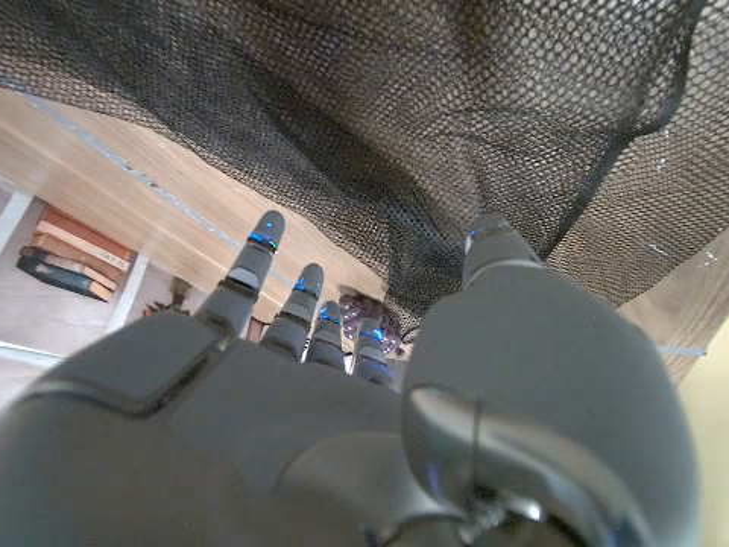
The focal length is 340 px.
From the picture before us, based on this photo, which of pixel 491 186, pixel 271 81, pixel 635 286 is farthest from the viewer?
pixel 635 286

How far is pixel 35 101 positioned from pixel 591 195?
425 millimetres

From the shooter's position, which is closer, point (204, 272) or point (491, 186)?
point (491, 186)

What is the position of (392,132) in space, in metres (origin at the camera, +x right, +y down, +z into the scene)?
(0.016, -0.077, 0.204)

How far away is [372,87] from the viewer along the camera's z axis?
18.4cm

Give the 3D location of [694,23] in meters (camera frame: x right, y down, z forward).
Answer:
(0.123, -0.086, 0.137)

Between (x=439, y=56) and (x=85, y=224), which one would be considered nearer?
(x=439, y=56)

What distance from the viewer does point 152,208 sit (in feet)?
1.28

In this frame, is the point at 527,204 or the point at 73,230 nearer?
the point at 527,204

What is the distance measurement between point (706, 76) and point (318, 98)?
6.92 inches

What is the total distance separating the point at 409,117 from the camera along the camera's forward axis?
19.5cm

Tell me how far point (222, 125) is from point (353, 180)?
95mm

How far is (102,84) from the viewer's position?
216 mm

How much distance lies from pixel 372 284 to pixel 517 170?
234 millimetres

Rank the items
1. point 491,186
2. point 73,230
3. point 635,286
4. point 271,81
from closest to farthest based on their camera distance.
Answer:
1. point 271,81
2. point 491,186
3. point 635,286
4. point 73,230

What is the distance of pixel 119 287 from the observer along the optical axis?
0.53 m

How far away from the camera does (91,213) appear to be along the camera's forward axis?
0.45m

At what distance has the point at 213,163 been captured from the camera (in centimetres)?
25.6

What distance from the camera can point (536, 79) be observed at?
0.17m

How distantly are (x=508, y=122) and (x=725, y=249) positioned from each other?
0.18 meters

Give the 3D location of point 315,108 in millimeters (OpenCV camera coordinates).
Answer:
(-30, -91, 204)

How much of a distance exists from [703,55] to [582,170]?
0.213 ft

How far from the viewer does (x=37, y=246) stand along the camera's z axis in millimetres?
446
